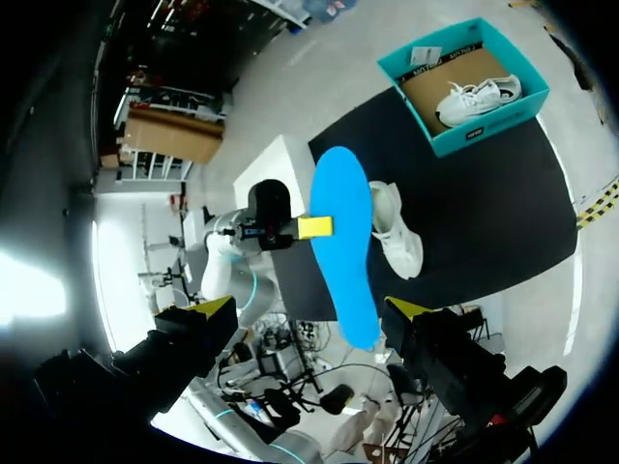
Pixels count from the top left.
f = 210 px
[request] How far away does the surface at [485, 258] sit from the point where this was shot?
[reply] I'd say 39.5 cm.
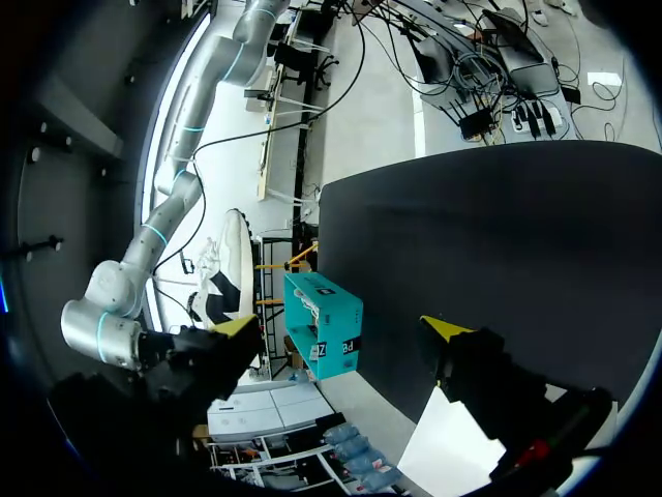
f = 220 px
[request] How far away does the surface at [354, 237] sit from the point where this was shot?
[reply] I'd say 73.2 cm.
